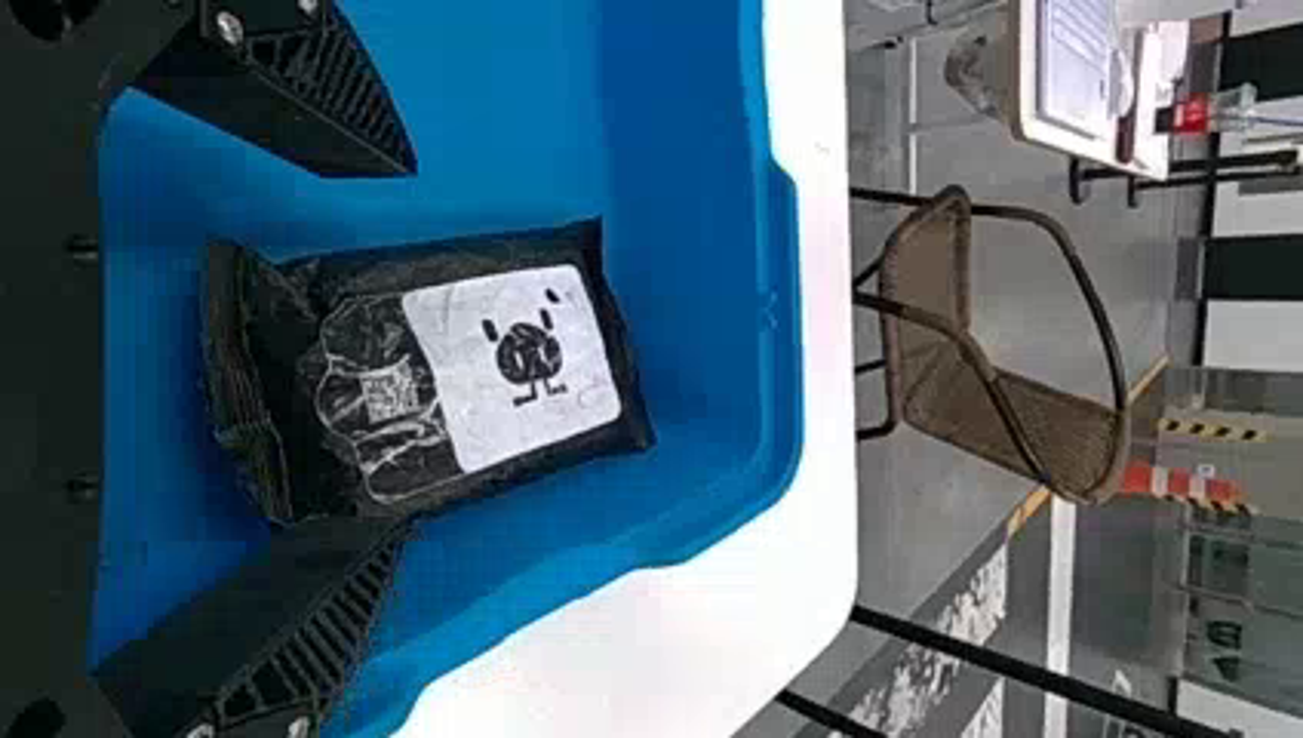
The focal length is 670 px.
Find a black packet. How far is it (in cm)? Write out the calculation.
Position in the image: (422, 373)
Edges: (207, 387), (633, 354)
Size in the image = √((633 − 207)² + (387 − 354)²) = 427 px
Physical size ≈ 13.0 cm
Distance = focal length × physical size / size in the image = 670 × 13.0 / 427 = 20.4 cm
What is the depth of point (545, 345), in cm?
21.6
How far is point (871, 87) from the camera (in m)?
1.94
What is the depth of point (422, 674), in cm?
16.0
